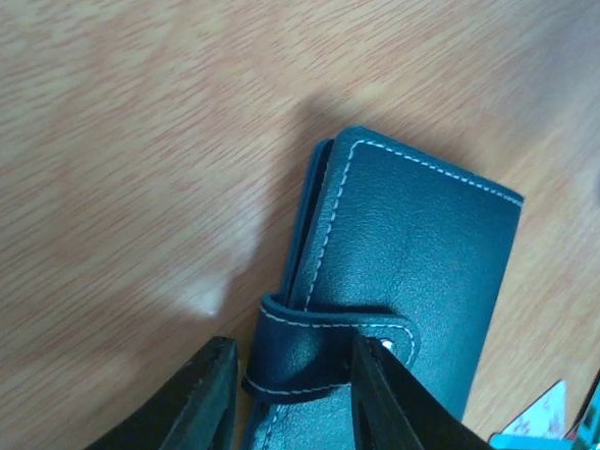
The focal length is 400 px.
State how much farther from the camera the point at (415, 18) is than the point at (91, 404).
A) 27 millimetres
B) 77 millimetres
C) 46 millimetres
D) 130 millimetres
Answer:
A
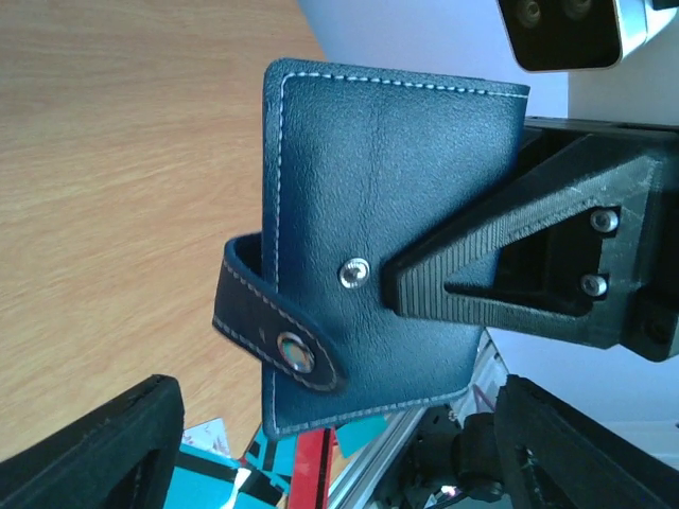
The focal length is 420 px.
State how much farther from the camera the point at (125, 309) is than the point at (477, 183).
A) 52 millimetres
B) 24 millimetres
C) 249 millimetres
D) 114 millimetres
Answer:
C
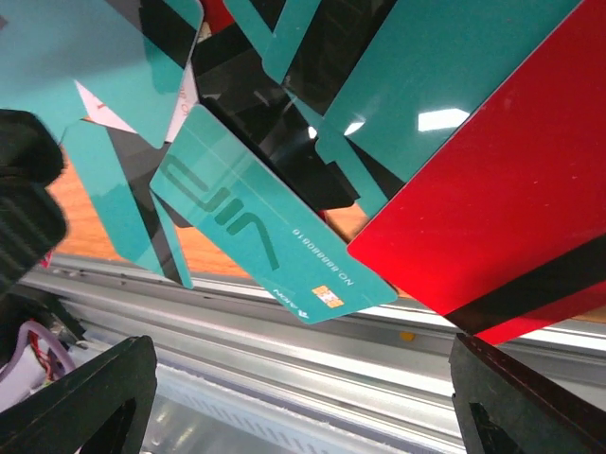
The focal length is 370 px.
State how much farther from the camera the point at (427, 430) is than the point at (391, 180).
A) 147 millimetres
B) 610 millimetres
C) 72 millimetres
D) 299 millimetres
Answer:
C
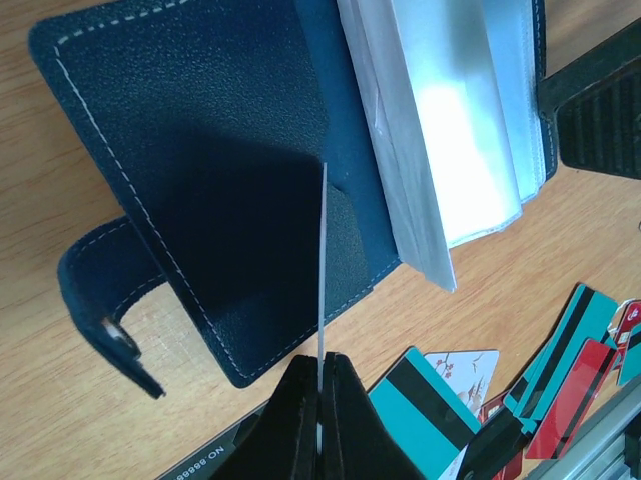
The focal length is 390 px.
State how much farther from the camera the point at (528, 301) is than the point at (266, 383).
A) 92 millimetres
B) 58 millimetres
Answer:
B
